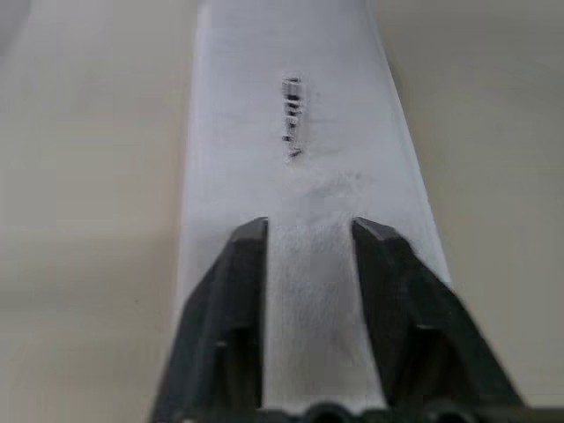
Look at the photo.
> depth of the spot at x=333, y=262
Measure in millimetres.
Somewhere near 110 mm.
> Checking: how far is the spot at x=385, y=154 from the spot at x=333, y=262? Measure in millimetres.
I get 49 mm.
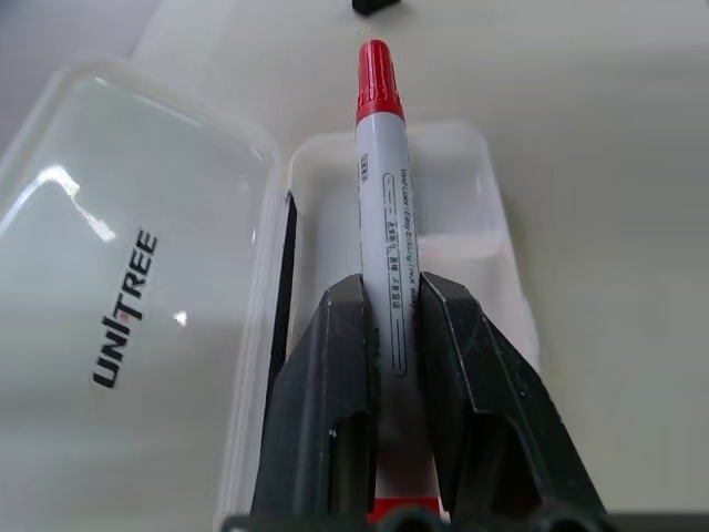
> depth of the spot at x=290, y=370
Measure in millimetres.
Somewhere near 68 mm.
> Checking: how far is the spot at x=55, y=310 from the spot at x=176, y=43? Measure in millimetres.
I get 239 mm.
